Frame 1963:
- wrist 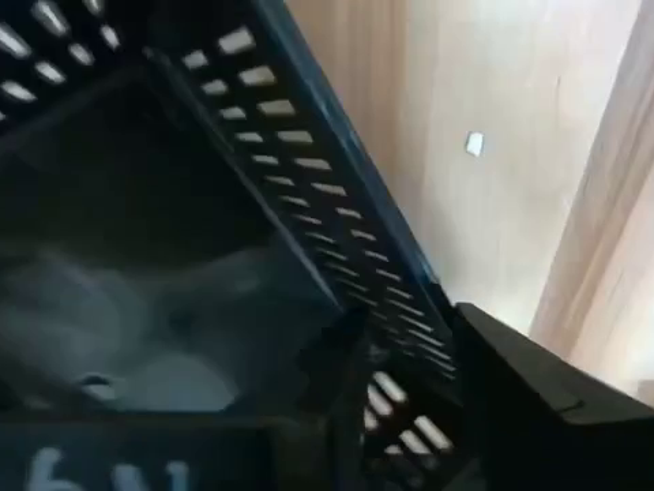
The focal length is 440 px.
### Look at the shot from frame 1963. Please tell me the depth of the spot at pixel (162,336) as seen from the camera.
about 15 centimeters

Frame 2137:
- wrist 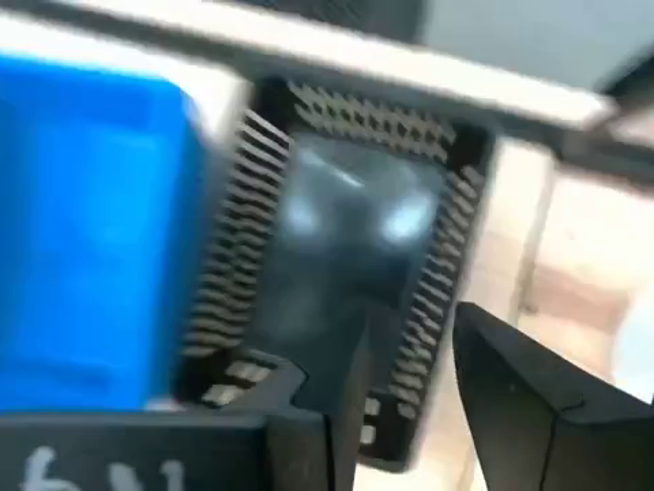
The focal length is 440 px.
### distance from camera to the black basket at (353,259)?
about 23 centimeters

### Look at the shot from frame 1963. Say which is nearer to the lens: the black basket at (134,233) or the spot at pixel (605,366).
the black basket at (134,233)

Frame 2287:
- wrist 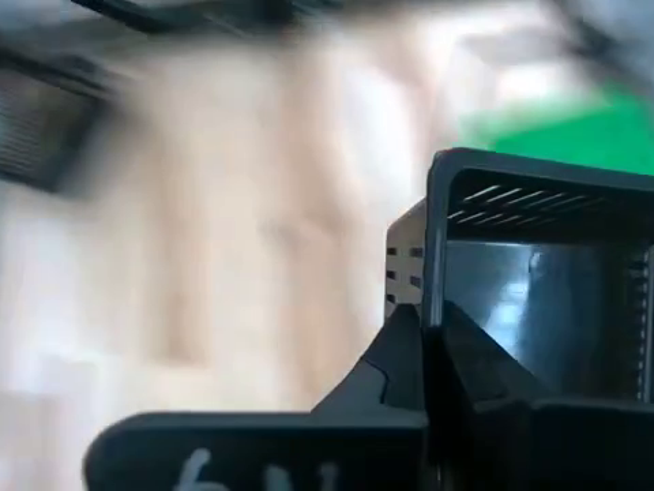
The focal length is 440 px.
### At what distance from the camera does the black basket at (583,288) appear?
about 18 centimeters

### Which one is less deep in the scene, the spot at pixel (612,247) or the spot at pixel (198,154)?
the spot at pixel (612,247)

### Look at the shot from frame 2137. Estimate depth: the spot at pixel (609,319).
about 26 centimeters

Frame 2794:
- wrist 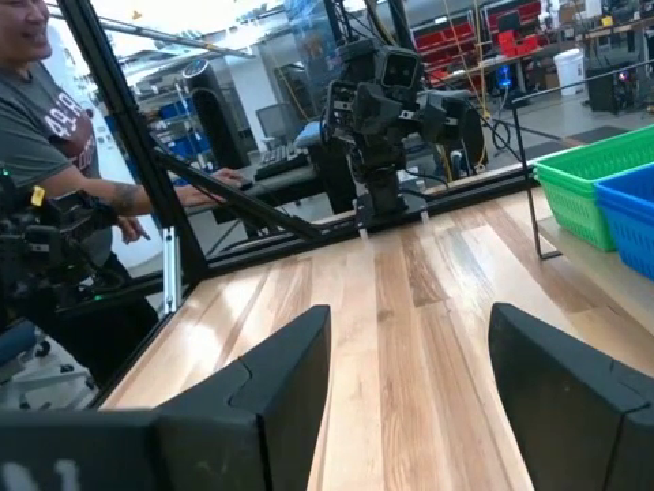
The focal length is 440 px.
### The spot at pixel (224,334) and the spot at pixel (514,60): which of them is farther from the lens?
the spot at pixel (514,60)

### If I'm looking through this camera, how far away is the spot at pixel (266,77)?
about 355 centimeters

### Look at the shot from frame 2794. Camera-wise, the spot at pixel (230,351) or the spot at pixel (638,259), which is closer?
the spot at pixel (638,259)

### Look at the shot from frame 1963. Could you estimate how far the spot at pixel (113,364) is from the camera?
about 16 centimeters

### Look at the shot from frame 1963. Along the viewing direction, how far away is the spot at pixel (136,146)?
about 12 centimeters

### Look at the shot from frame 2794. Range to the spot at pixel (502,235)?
about 56 centimeters

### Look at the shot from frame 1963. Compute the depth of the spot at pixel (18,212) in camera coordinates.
about 13 centimeters

